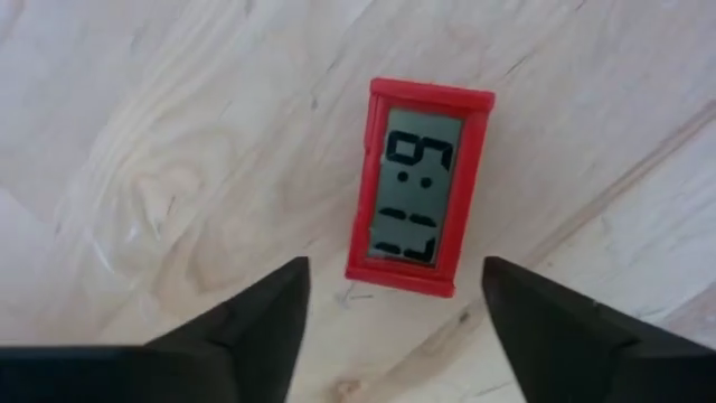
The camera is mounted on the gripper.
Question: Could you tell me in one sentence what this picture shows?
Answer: A small digital display in a red frame lies on a pale wooden surface, with two dark gripper fingers reaching in from the bottom of the view.

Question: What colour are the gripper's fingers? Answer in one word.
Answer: Black

Question: Guess how far the red timer at 420,184 is from the lens. A rough figure will do. Tell me briefly.
Answer: 10 cm, roughly.

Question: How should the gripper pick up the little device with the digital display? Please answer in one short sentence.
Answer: Grip it gently by the two long sides of its frame, without pressing on the screen.

